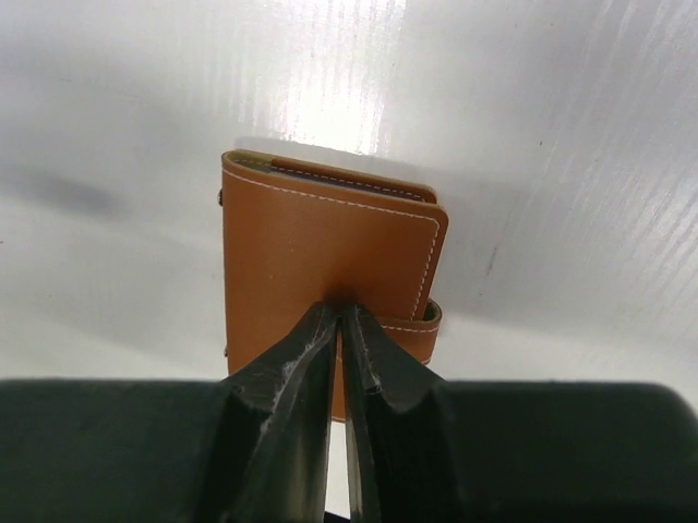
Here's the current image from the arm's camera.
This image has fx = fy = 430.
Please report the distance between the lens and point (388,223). About 5.5 inches.
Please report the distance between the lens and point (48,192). About 7.0 inches.
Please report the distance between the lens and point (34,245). About 7.7 inches.
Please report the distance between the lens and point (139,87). About 5.9 inches.
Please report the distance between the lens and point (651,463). About 1.1 inches.
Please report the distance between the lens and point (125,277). About 7.7 inches.
